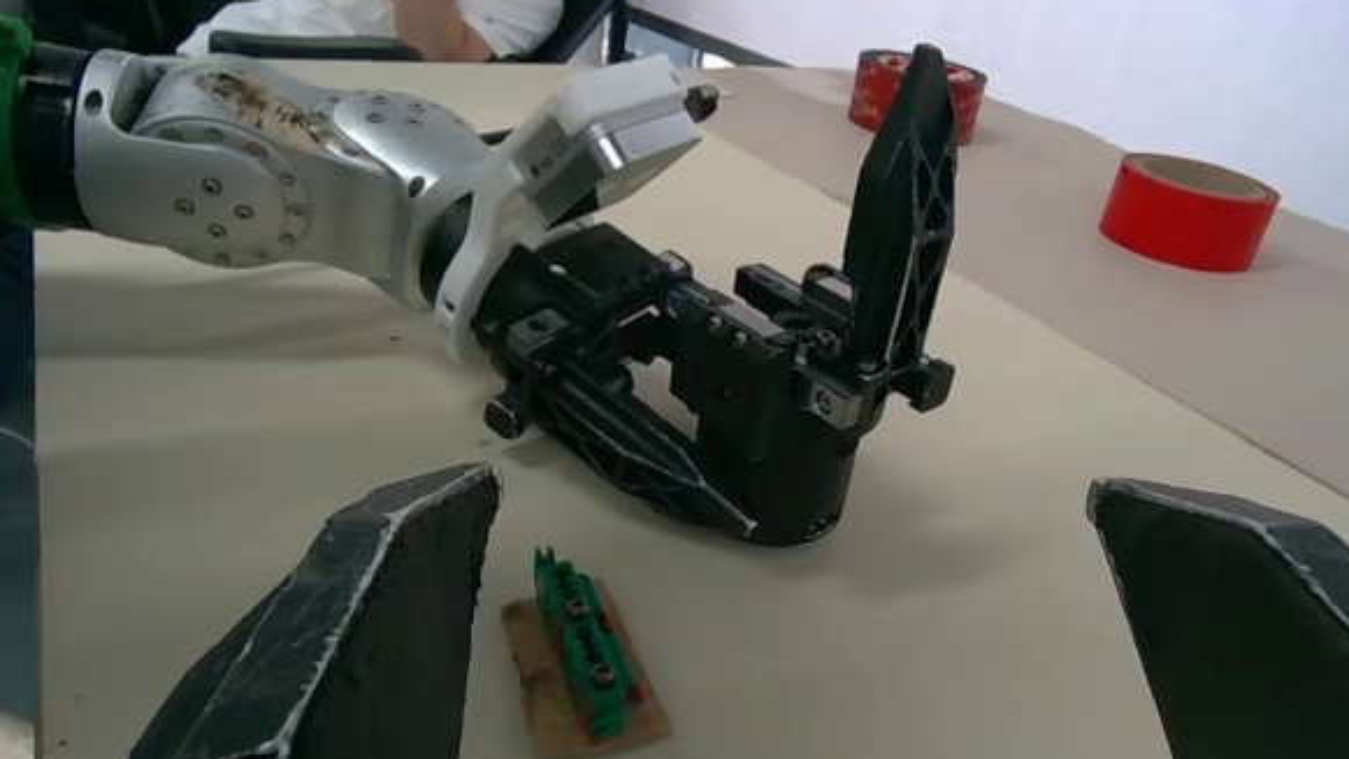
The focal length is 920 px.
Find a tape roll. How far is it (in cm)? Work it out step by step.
Position in the image: (1189, 214)
Edges: (1112, 188), (1262, 238)
Size in pixels = √((1262 − 1112)² + (238 − 188)²) = 158 px
True size ≈ 9.4 cm
Distance = focal length × true size / size in pixels = 920 × 9.4 / 158 = 54.7 cm
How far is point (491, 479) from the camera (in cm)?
10.3
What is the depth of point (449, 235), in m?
0.296
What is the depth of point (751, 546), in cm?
27.3
